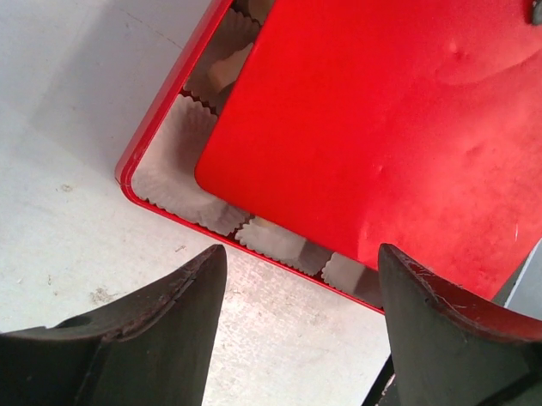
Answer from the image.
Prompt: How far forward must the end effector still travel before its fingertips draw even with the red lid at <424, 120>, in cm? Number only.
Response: 10.2

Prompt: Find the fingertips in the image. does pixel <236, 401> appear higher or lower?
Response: lower

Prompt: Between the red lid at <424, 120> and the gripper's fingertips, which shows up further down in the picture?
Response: the gripper's fingertips

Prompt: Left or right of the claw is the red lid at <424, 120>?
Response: right

